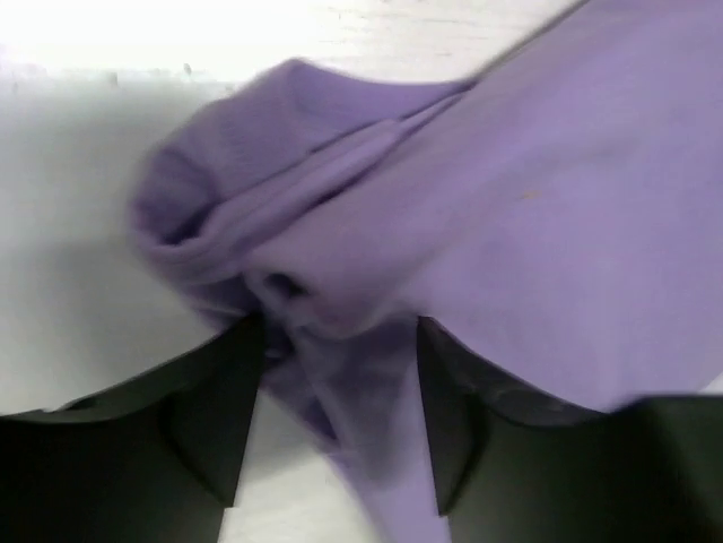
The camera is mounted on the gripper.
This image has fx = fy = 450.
Q: How far away does the spot at 277,24 sit from the point where this was shot? [millimetres] Format: JSON
A: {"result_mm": 122}
Q: What's the distance from my viewpoint to the spot at 25,50? [millimetres] Format: JSON
A: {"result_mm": 103}
Q: Find the distance between the spot at 247,152 and the camera. [millimetres] Format: JSON
A: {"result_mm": 120}
